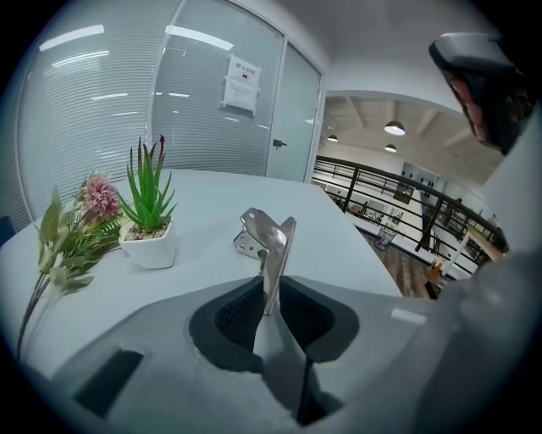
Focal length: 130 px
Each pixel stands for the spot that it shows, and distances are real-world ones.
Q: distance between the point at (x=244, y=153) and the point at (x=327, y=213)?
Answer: 1050 millimetres
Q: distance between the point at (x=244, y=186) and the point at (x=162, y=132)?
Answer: 761 millimetres
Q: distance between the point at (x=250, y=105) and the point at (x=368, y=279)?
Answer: 1349 millimetres
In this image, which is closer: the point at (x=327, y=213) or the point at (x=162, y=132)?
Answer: The point at (x=327, y=213)
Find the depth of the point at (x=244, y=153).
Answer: 1109 millimetres
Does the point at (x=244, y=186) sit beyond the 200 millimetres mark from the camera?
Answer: Yes
